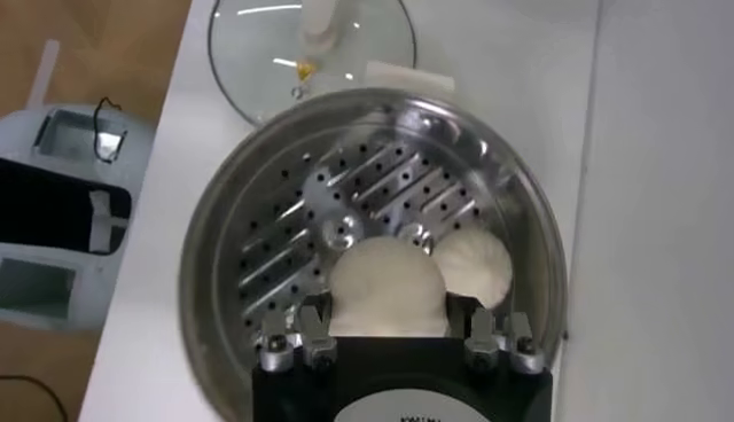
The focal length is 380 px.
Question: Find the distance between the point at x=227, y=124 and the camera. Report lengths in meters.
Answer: 0.505

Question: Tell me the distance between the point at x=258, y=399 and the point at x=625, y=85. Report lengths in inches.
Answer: 22.9

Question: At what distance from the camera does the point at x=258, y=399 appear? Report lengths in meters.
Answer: 0.129

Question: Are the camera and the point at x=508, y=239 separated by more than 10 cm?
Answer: yep

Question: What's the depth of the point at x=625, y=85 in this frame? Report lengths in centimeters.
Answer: 50.1

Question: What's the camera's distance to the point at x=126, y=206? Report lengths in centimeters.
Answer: 94.5

